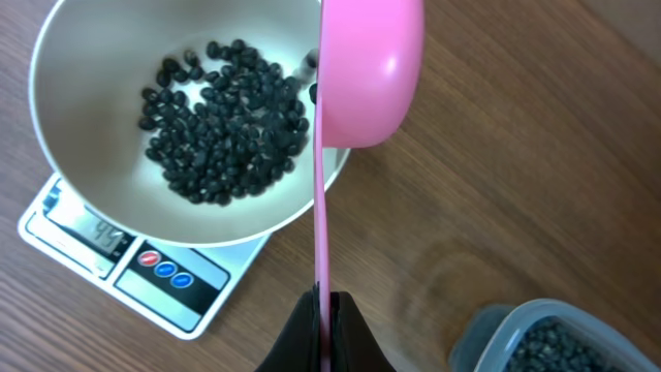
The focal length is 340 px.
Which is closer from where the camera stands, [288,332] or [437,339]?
[288,332]

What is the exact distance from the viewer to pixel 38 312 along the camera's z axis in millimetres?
247

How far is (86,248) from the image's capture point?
238 mm

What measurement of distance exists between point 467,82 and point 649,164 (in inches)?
8.48

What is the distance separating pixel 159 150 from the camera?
0.23 metres

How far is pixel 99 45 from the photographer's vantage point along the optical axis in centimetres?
19.2

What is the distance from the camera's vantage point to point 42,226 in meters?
0.23

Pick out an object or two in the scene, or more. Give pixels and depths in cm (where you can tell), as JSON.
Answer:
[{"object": "pink scoop", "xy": [372, 72]}, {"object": "beans", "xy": [222, 124], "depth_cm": 23.5}, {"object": "bowl", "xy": [83, 72], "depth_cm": 18.8}]

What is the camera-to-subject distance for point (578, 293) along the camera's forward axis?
0.32 meters

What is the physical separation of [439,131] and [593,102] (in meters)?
0.17

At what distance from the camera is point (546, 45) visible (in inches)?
13.10

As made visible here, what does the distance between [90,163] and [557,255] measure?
386 millimetres

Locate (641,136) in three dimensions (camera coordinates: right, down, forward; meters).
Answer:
(0.326, -0.050, 0.343)

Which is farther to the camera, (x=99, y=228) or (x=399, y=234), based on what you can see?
(x=399, y=234)

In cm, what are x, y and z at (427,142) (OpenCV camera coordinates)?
(9.1, -3.9, 30.5)

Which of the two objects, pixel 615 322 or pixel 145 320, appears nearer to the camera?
pixel 145 320

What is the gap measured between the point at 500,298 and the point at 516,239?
0.187ft

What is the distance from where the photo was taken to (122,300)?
242 millimetres
